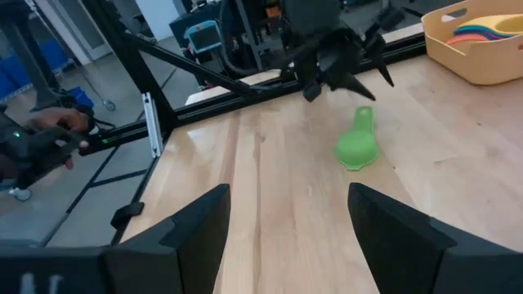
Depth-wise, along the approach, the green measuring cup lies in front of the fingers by 9.6 inches.
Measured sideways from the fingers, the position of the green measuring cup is 4.7 inches to the right.
